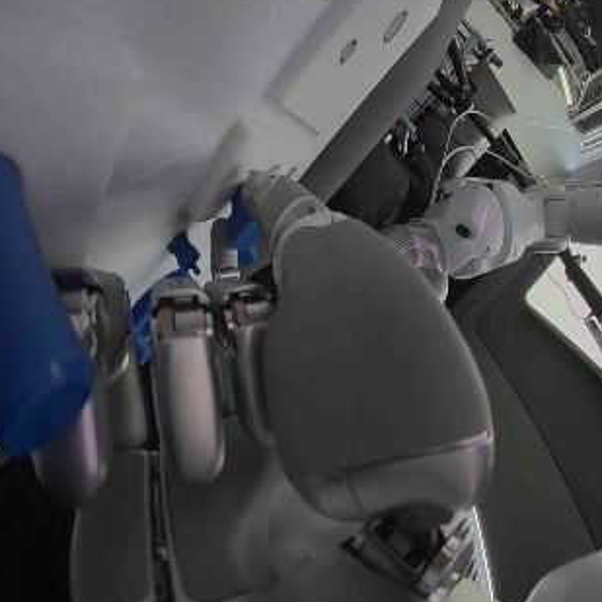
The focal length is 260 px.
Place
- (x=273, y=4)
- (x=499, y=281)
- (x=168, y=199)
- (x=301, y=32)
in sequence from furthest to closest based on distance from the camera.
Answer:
(x=499, y=281), (x=168, y=199), (x=301, y=32), (x=273, y=4)

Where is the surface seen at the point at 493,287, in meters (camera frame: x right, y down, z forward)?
(2.084, -0.050, 2.405)

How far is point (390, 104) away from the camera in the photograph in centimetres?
37.9

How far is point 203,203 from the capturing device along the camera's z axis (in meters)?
0.123

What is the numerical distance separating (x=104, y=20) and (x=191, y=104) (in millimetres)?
43

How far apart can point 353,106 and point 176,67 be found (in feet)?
0.624

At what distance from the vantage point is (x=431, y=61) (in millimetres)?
353

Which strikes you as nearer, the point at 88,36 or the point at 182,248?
the point at 88,36

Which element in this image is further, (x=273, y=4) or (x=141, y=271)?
(x=141, y=271)

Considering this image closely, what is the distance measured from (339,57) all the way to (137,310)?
0.173 metres

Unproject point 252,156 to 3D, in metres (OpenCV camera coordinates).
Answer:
(-0.026, -0.060, 0.127)

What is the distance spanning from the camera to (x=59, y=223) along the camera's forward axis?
48 millimetres

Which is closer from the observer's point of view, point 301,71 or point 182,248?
point 301,71

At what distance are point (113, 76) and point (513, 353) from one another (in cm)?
254.3

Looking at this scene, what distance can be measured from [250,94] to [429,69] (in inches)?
19.83

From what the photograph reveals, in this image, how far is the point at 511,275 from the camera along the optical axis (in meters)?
2.263

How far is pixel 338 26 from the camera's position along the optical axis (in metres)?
0.088

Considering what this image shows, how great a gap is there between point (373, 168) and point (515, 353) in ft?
5.784

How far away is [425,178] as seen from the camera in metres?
2.105

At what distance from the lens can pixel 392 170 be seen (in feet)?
4.184

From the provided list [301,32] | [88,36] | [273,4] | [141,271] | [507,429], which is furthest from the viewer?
[507,429]

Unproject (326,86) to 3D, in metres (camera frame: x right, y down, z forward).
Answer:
(0.015, -0.096, 0.126)

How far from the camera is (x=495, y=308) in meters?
2.217
